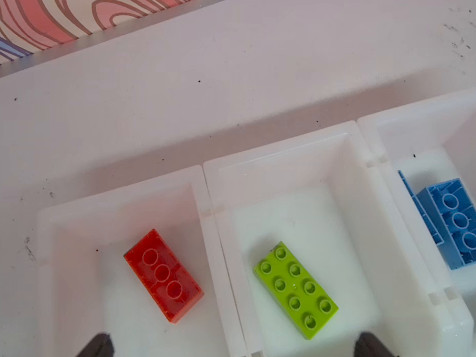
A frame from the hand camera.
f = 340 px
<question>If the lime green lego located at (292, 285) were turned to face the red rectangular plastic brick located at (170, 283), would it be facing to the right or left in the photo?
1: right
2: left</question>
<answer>2</answer>
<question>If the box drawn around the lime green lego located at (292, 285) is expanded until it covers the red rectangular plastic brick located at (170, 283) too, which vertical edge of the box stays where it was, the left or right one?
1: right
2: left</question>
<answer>1</answer>
